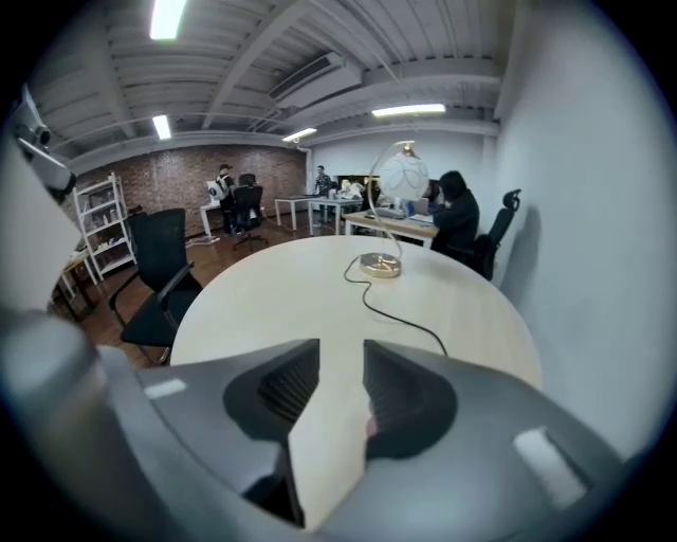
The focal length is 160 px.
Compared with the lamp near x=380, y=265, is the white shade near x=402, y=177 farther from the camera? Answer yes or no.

No.

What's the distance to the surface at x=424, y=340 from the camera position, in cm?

28.9

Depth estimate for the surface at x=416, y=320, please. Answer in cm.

34.1

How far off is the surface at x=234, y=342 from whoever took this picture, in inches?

10.5

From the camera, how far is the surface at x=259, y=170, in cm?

422.9

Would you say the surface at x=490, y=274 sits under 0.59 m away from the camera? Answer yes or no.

No.

